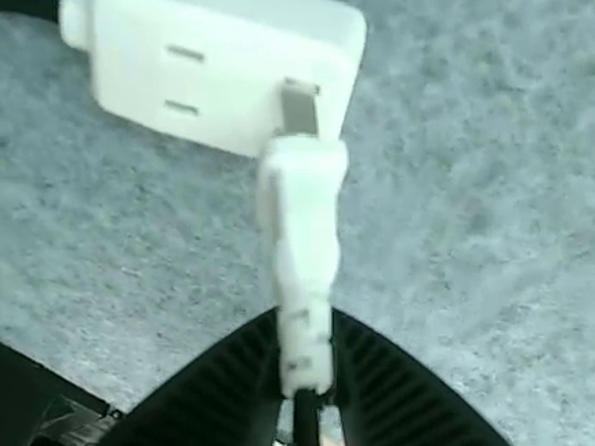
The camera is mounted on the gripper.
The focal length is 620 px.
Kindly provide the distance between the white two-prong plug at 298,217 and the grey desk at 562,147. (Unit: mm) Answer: 65 mm
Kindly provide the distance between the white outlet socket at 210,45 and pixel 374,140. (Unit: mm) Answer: 45 mm
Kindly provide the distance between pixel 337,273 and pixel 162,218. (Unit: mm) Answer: 50 mm
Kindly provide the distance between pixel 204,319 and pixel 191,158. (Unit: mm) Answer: 64 mm
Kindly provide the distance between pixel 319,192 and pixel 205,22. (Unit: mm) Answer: 36 mm
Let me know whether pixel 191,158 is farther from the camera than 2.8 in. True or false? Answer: true
